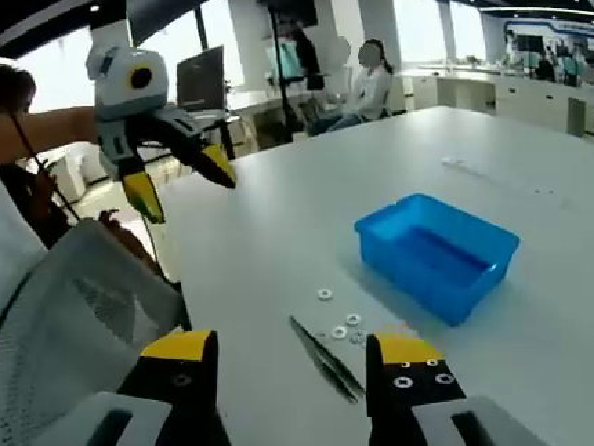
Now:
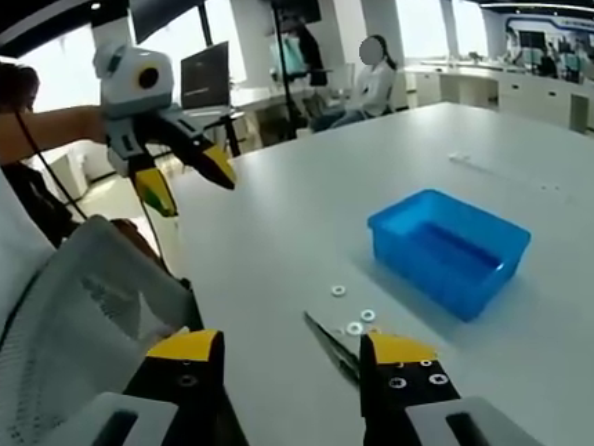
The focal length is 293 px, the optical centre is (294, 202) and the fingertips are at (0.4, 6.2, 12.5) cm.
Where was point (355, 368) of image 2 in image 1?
[337, 371]
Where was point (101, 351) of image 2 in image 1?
[92, 352]
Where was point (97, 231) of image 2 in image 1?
[87, 234]
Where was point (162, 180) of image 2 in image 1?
[151, 185]
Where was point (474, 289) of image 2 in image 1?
[462, 293]
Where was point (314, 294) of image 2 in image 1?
[301, 298]
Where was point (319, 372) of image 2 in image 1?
[304, 375]
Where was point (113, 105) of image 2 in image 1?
[107, 107]
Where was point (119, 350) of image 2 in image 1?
[108, 352]
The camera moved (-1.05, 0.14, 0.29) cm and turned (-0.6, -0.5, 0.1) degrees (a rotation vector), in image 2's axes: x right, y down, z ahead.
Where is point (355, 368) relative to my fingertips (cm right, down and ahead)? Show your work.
Match in image 1: (337, 371)
Lens distortion: too large to triangulate
Estimated depth ≈ 22.1 cm
Right of the camera ≈ 5.3 cm
Down from the camera ≈ 14.4 cm
Offset = (right, down, depth) - fingertips = (5.3, 14.4, 22.1) - (0.4, 6.2, 12.5) = (4.9, 8.2, 9.6) cm
Between the fingers? no
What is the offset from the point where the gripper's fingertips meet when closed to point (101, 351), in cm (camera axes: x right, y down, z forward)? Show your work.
Match in image 1: (92, 352)
Lens distortion: too large to triangulate
Estimated depth ≈ 18.8 cm
Right of the camera ≈ -16.8 cm
Down from the camera ≈ 12.9 cm
Offset = (right, down, depth) - fingertips = (-16.8, 12.9, 18.8) - (0.4, 6.2, 12.5) = (-17.2, 6.7, 6.3) cm
Between the fingers? no
